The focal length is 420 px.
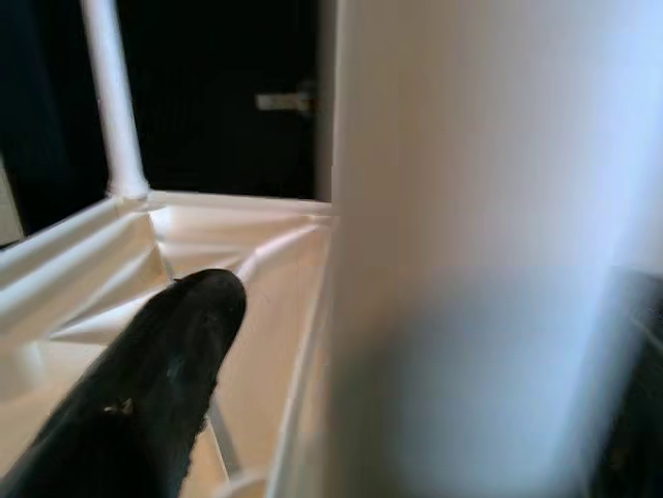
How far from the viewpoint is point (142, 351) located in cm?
6.4

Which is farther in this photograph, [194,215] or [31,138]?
[31,138]

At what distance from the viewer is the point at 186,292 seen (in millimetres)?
81

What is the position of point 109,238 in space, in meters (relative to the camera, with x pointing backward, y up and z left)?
(-0.453, 0.004, 0.239)

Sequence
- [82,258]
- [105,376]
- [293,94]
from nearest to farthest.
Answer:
[105,376] → [82,258] → [293,94]

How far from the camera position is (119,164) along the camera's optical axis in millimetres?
544

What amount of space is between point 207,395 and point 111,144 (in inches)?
21.22

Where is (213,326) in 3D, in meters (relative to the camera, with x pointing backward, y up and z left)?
(-0.081, -0.016, 0.022)

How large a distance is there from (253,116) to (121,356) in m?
0.78

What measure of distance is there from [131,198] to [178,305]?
1.752ft

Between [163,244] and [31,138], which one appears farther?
[31,138]

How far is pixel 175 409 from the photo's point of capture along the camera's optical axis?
0.215ft

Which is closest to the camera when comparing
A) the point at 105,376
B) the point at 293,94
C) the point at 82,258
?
the point at 105,376

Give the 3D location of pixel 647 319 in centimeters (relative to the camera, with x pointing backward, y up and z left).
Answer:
(-6.1, -1.1, -4.6)

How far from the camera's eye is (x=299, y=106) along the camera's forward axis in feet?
2.59

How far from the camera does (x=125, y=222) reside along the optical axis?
0.48m

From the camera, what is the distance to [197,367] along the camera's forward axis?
7.2 cm

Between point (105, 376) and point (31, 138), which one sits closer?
point (105, 376)

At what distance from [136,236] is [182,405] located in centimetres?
47.2

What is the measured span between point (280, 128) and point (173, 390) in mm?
775

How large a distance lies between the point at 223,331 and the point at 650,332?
73 millimetres

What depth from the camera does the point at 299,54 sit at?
0.76 m

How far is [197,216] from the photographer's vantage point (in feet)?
1.69
